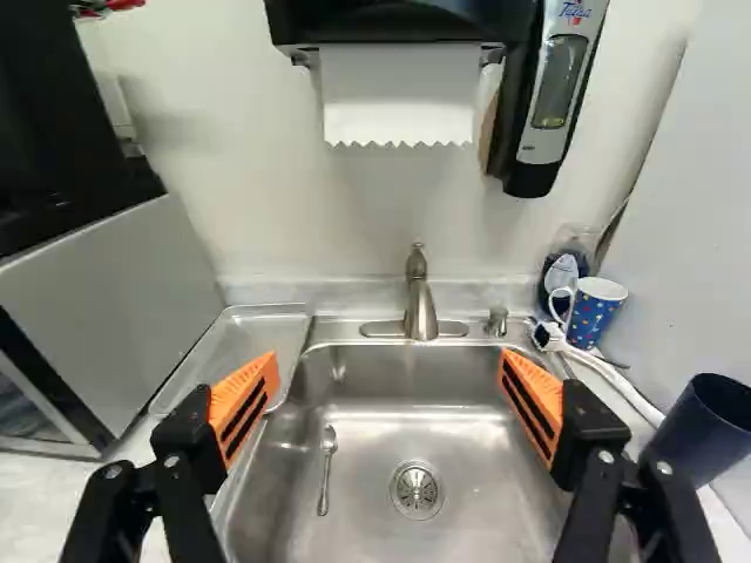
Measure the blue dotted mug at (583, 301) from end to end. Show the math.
Actual size ~ 12.6 cm
Edge pixels: (565, 330), (599, 278)
Size in the image = sqrt((599 - 565)**2 + (330 - 278)**2) = 62 px
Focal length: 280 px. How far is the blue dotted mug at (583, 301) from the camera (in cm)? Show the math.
Depth = focal length * actual size / size in the image = 280 * 12.6 / 62 = 56.9 cm
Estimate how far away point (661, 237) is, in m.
0.47
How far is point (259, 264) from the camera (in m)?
0.69
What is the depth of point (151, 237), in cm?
45.9
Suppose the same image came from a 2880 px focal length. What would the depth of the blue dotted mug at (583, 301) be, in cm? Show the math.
Depth = focal length * actual size / size in the image = 2880 * 12.6 / 62 = 585.3 cm
